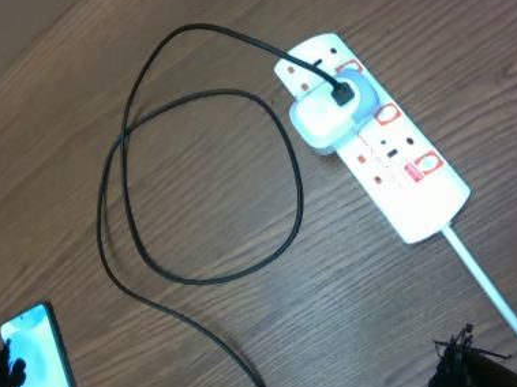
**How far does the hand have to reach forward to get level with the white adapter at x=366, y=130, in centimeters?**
29.8 centimeters

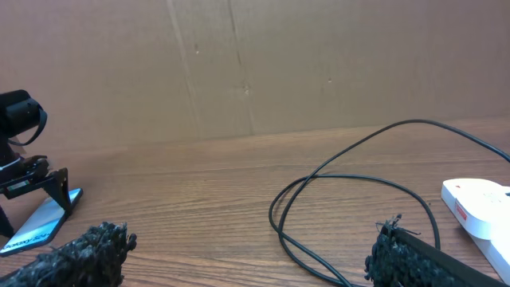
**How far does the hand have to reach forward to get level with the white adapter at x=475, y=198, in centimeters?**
16.1 centimeters

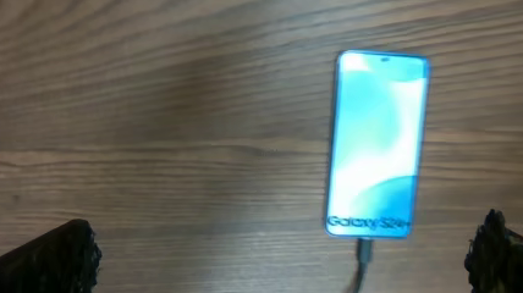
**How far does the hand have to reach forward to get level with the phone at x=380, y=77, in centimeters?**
23.1 centimeters

